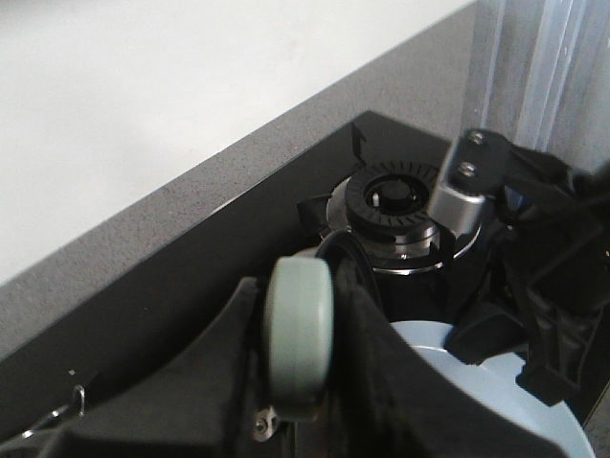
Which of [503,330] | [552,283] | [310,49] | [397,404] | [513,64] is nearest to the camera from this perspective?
[397,404]

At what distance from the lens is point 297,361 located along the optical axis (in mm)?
99

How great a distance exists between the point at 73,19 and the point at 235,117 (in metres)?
0.242

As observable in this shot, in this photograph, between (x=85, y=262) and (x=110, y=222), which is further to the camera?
(x=110, y=222)

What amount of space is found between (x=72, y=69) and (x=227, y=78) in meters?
0.195

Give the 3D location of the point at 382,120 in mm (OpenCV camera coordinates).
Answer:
(112, -156, 669)

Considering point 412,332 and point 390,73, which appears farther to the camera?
point 390,73

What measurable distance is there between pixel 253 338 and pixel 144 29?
0.496 m

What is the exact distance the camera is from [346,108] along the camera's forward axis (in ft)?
2.335

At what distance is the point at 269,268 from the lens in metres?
0.495

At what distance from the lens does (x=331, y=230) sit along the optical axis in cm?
50.7

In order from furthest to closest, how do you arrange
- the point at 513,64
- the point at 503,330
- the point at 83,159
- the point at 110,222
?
the point at 513,64
the point at 110,222
the point at 83,159
the point at 503,330

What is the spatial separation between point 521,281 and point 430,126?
43.8 centimetres

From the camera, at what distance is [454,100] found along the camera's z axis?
69.4 centimetres

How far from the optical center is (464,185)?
23.2cm

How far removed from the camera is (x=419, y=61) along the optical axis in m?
0.791

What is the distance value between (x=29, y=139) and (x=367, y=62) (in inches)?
21.04

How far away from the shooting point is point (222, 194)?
59.6cm

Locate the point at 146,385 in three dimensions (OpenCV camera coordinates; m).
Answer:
(-0.024, 0.023, 0.072)

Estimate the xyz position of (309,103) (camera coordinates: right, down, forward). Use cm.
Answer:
(0.8, -19.7, 73.4)

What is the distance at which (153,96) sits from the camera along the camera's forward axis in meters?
0.549

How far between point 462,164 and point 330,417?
167 mm

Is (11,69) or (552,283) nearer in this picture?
(552,283)
